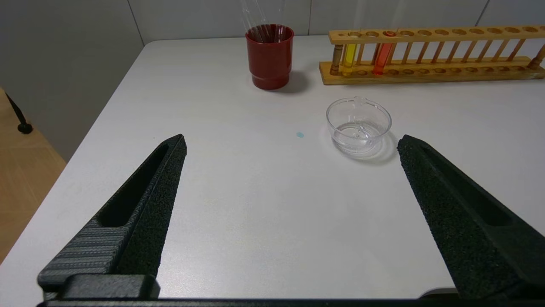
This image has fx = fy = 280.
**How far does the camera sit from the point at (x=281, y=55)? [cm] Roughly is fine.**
I'd say 45 centimetres.

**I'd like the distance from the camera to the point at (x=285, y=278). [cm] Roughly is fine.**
27 centimetres or so.

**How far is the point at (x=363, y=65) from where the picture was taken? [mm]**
The camera is 526 millimetres from the point at (x=363, y=65).

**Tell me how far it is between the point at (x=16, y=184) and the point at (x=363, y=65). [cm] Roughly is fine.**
Estimated: 172 centimetres.

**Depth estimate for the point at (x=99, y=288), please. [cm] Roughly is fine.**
The camera is 6 centimetres from the point at (x=99, y=288).

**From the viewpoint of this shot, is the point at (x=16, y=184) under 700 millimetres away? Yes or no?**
No

